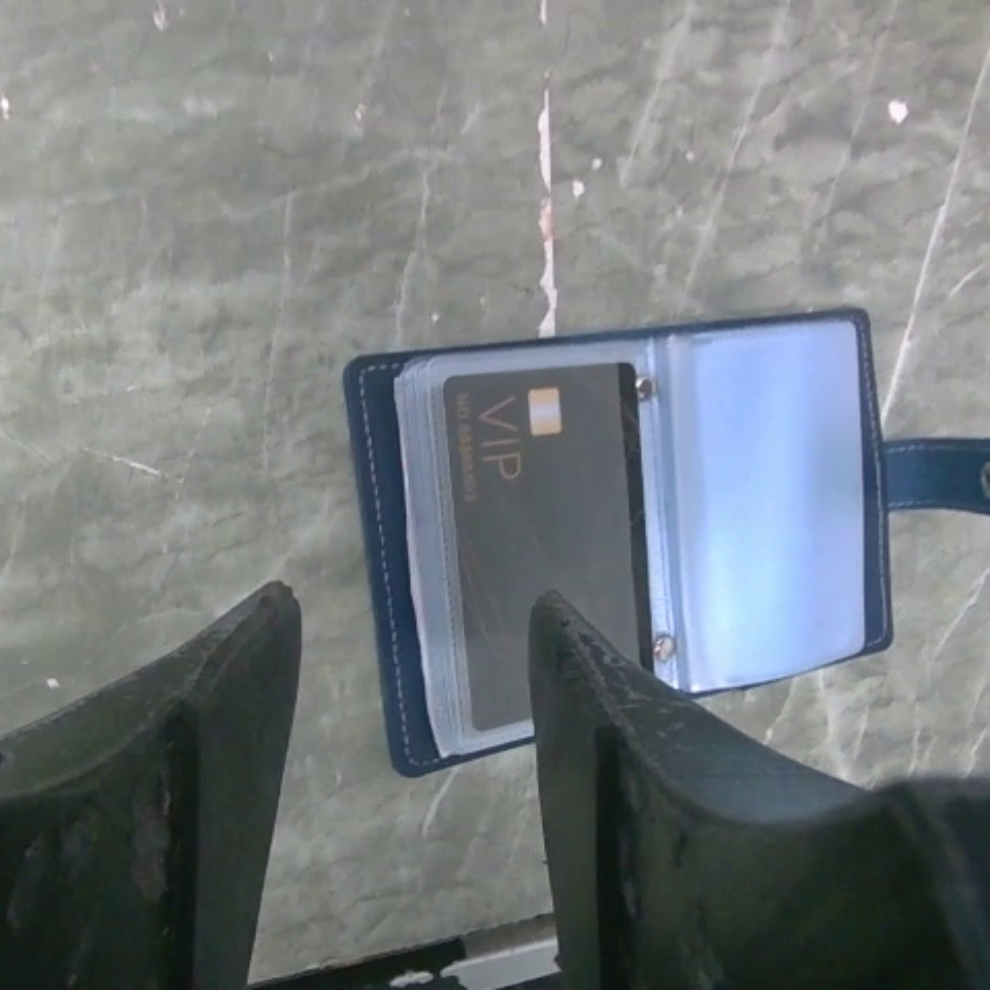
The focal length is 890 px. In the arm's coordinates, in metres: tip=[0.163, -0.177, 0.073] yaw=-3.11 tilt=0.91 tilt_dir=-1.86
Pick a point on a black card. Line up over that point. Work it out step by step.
Black card: pixel (545, 423)
Where the gripper would land: (315, 560)
Offset right in the image ≈ 0.052 m
Offset up in the image ≈ 0.033 m
Image right, in the arm's axes = (cos(yaw), sin(yaw)) = (cos(-3.11), sin(-3.11)) = (-1.000, -0.032)
Image up, in the arm's axes = (-sin(yaw), cos(yaw)) = (0.032, -1.000)
Move = offset right · image right + offset up · image up = 0.052 · (-1.000, -0.032) + 0.033 · (0.032, -1.000) = (-0.051, -0.035) m
New position = tip + move = (0.163, -0.177) + (-0.051, -0.035) = (0.112, -0.212) m
Length of the move = √((-0.051)² + (-0.035)²) = 0.062 m
Lined up already (within 0.02 m)? 0.062 ≥ 0.02, so no
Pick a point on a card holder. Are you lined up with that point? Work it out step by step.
Card holder: pixel (770, 483)
Where the gripper would land: (315, 560)
Offset right in the image ≈ 0.122 m
Offset up in the image ≈ 0.019 m
Image right, in the arm's axes = (cos(yaw), sin(yaw)) = (cos(-3.11), sin(-3.11)) = (-1.000, -0.032)
Image up, in the arm's axes = (-sin(yaw), cos(yaw)) = (0.032, -1.000)
Move = offset right · image right + offset up · image up = 0.122 · (-1.000, -0.032) + 0.019 · (0.032, -1.000) = (-0.121, -0.023) m
New position = tip + move = (0.163, -0.177) + (-0.121, -0.023) = (0.042, -0.200) m
Length of the move = √((-0.121)² + (-0.023)²) = 0.123 m
Lined up (within 0.02 m)? 0.123 ≥ 0.02, so no
